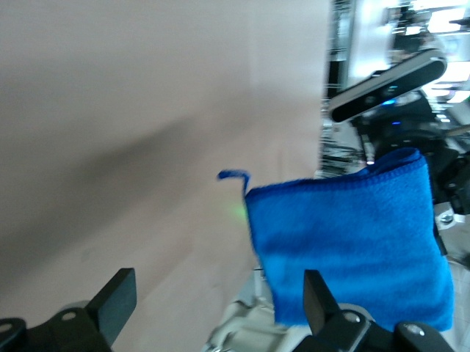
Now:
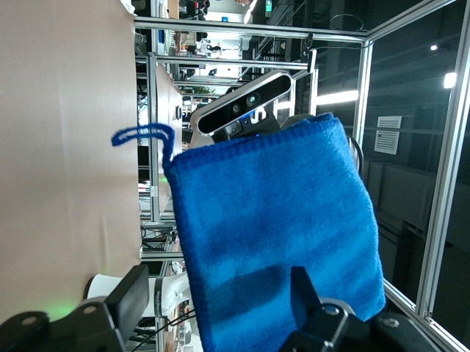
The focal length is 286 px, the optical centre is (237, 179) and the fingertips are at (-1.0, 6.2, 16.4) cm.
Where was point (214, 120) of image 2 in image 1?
[347, 110]
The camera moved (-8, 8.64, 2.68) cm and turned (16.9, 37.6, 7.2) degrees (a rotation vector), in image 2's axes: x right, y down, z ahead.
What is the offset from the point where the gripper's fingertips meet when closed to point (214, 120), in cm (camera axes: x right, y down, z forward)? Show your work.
Match in image 1: (347, 110)
Lens distortion: small
Without the rotation = (347, 110) rotated by (-16.9, -37.6, -7.2) degrees = (147, 198)
Disparity in y = 198 - 120 = 78 px
Pixels from centre = 198 - 179 = 19 px
Depth = (focal length × move down - pixels from centre × move ahead) / disparity = (286 × 8.64 - 19 × 2.68) / 78 = (2471.04 - 50.92) / 78 = 2420.12 / 78 = 31.0 cm
Right of the camera = (x - centre x) × depth / focal length = (214 - 237) × 31.0 / 286 = -2.5 cm
Down from the camera = (y - centre y) × depth / focal length = (120 - 179) × 31.0 / 286 = -6.4 cm
Offset = (right, down, depth) - fingertips = (-2.5, -6.4, 31.0) - (-1.0, 6.2, 16.4) = (-1.5, -12.6, 14.6) cm
Is that point where the fingertips would close? no
